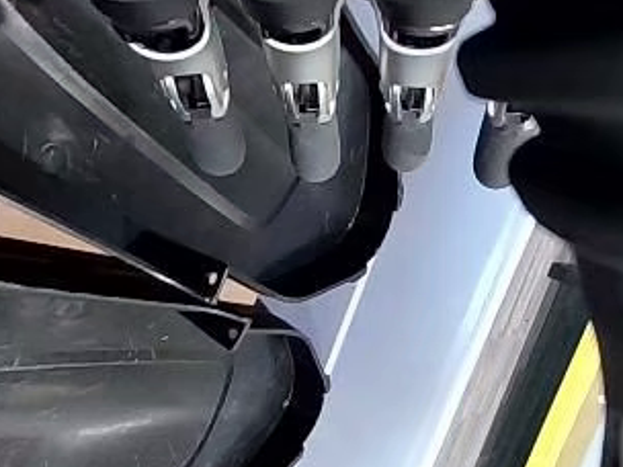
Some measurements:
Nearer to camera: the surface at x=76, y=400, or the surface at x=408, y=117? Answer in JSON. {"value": "surface at x=408, y=117"}
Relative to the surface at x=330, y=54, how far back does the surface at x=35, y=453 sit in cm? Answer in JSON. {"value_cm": 12.3}
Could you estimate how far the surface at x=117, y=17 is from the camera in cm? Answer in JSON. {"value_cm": 11.7}
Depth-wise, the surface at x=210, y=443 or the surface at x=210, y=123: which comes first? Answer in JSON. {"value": "surface at x=210, y=123"}
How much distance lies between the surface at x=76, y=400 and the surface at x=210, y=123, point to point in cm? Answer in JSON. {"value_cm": 16.7}
